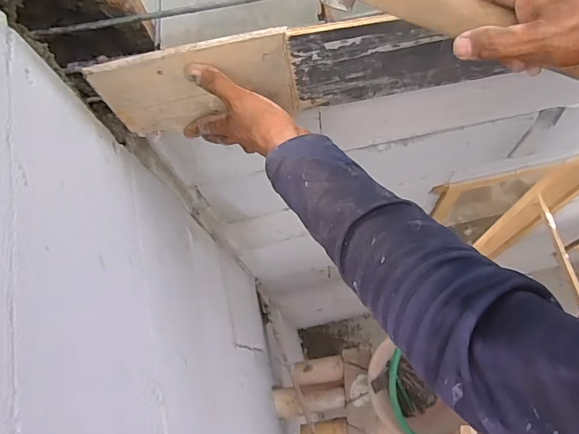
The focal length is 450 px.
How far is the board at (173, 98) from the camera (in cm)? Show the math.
Endpoints: (97, 94), (291, 59)
Actual span ≈ 21.7 cm
Apparent span = √((291 − 97)² + (94 − 59)²) = 197 px
Distance = focal length × actual span / apparent span = 450 × 21.7 / 197 = 49.6 cm
